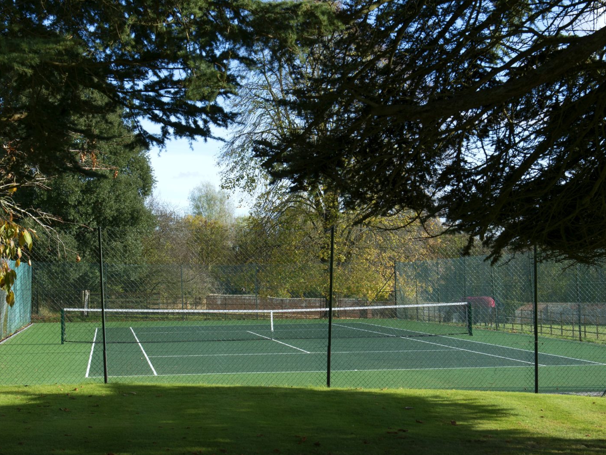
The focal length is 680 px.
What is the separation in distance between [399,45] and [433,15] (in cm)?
40

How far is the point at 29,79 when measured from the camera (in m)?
5.27

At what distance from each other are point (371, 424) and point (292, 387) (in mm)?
3104

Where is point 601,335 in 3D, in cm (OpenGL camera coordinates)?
(914, -332, -2128)

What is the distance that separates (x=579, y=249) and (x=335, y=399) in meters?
3.87

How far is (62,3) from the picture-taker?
5276 millimetres

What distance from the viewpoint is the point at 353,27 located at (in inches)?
257

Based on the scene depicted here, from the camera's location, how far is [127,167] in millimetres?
34901

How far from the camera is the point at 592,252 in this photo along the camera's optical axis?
22.4 feet

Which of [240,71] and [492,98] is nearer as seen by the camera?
[492,98]

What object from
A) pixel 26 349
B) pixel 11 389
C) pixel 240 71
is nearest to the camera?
pixel 240 71

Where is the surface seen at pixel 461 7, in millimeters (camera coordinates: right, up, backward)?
(1358, 1889, -5997)

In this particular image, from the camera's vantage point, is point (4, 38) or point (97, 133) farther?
point (97, 133)

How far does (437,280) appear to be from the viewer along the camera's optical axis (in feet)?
91.8

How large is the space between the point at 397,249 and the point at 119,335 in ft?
48.8

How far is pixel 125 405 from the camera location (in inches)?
332

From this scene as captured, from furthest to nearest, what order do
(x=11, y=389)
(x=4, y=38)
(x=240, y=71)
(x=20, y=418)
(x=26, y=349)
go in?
(x=26, y=349) > (x=11, y=389) > (x=20, y=418) > (x=240, y=71) > (x=4, y=38)

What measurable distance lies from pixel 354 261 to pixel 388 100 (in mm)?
26222

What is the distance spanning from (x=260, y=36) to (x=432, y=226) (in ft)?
96.5

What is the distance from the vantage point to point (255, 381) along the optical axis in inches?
565

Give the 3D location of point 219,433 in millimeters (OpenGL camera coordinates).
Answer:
(-868, -2128, -6983)

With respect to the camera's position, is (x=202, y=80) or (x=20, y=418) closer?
(x=202, y=80)

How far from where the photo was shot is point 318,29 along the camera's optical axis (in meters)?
5.84
